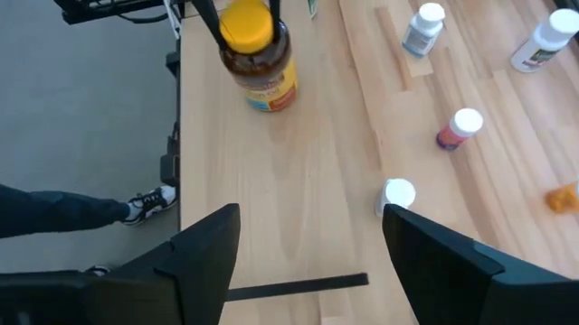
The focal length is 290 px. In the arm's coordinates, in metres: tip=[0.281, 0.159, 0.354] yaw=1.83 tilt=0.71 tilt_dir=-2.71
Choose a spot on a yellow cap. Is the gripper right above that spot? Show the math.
Yellow cap: at (246, 26)
Going straight down, the gripper lands at: (327, 249)
Error right in the picture ~ -0.057 m
Error up in the picture ~ 0.174 m
Picture right, in the arm's axes = (cos(yaw), sin(yaw)) = (cos(1.83), sin(1.83)) = (-0.256, 0.967)
Picture up, in the arm's axes = (-sin(yaw), cos(yaw)) = (-0.967, -0.256)
Move = error right * picture right + error up * picture up = -0.057 * (-0.256, 0.967) + 0.174 * (-0.967, -0.256) = (-0.154, -0.100) m
New position = tip + move = (0.281, 0.159) + (-0.154, -0.100) = (0.127, 0.059) m
Distance to move = sqrt((-0.154)**2 + (-0.100)**2) = 0.184 m
Lined up (within 0.02 m)? 0.184 >= 0.02, so no
